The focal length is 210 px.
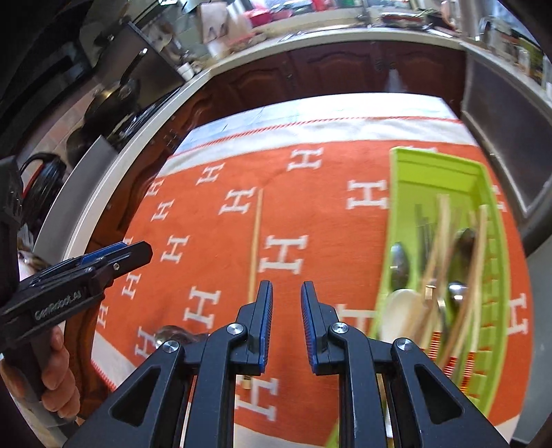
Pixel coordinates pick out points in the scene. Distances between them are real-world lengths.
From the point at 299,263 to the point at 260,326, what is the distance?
13.6 centimetres

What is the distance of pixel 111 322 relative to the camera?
0.262 metres

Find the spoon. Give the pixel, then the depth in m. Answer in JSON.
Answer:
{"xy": [173, 333], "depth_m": 0.205}

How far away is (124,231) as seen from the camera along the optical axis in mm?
443

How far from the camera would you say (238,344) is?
0.240ft

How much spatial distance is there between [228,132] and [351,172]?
313mm

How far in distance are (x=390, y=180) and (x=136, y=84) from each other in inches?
34.46

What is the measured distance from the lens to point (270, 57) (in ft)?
2.026

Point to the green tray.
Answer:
(397, 193)

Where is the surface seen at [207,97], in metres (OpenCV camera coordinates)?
(-0.324, -0.584, 0.710)

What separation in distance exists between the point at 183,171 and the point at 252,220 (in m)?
0.251

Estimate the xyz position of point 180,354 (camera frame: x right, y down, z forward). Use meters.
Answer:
(-0.039, 0.043, 0.063)

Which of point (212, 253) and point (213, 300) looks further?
point (212, 253)

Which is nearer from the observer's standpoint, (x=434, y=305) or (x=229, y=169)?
(x=434, y=305)

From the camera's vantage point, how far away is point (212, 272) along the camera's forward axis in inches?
9.65

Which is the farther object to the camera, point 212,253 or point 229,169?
point 229,169

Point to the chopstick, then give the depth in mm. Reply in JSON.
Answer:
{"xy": [255, 241], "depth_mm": 245}

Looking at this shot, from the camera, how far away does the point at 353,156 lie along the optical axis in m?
0.268

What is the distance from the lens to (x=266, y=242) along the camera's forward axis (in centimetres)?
24.2

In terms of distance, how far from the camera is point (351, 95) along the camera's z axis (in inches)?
14.75
